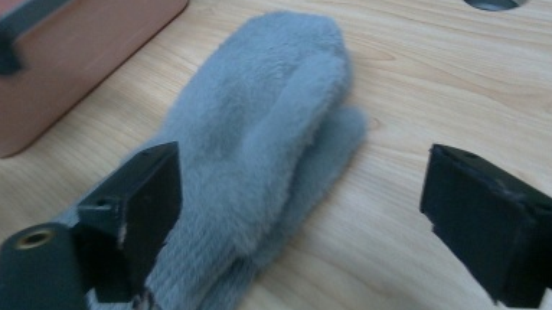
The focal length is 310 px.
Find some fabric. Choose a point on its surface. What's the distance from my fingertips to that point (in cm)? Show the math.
Where the fingertips would meet: at (295, 165), depth ~ 11.2 cm
Fabric: at (258, 126), depth ~ 17.5 cm
Forward = object depth - fingertip depth = 17.5 - 11.2 = 6.3 cm
Right of the fingertips ~ -1.5 cm
Down from the fingertips ~ -1.8 cm
Total distance = sqrt(forward**2 + right**2 + down**2) = sqrt(6.3**2 + (-1.5)**2 + (-1.8)**2) = 6.7 cm
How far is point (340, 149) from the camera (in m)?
0.18
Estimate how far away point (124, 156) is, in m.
0.24
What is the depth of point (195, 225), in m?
0.15
